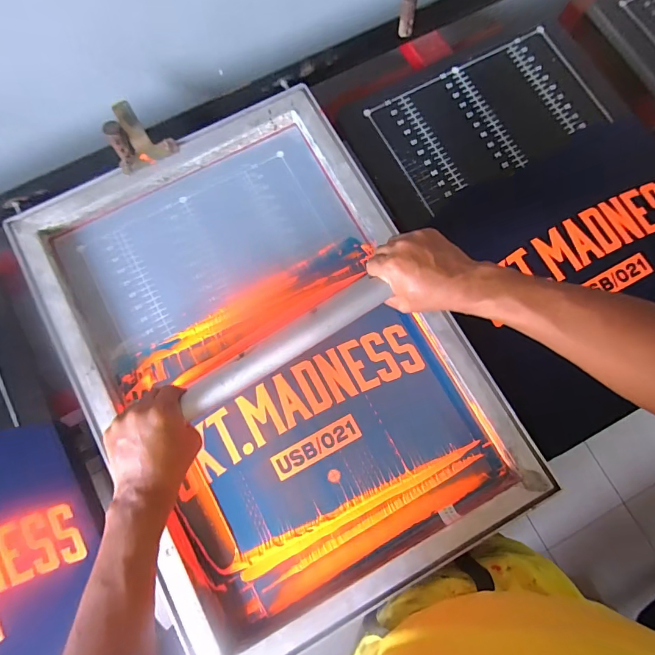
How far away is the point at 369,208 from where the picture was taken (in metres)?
0.562

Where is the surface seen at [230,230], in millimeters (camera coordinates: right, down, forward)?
(-140, -137, 600)

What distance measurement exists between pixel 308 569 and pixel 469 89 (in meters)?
0.722

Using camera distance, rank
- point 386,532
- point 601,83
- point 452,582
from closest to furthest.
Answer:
point 452,582, point 386,532, point 601,83

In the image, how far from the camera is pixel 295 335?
0.437 meters

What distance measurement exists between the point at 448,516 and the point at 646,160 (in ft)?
1.910

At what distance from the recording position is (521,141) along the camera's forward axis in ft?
2.014

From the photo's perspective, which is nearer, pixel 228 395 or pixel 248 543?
pixel 228 395

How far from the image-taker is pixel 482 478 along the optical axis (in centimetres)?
48.3

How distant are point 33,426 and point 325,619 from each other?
44.0 cm

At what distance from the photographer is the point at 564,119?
618 millimetres

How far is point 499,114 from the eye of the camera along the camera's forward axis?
632 millimetres

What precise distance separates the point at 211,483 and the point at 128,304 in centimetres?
27.0

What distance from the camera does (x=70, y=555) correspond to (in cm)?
46.5

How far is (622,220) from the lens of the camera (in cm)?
57.1

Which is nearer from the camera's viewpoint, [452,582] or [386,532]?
[452,582]

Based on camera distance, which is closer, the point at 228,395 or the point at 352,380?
the point at 228,395

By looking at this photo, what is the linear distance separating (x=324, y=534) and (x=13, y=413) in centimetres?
43.3

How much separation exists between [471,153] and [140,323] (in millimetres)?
544

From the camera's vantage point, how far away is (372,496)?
1.568 ft

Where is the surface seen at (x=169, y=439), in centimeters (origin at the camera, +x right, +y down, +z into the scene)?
(-15.1, 10.9, 38.0)

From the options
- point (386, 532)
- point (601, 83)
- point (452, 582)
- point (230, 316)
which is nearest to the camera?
point (452, 582)

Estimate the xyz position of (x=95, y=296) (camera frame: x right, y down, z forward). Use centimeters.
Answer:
(-31.8, -3.9, 56.4)
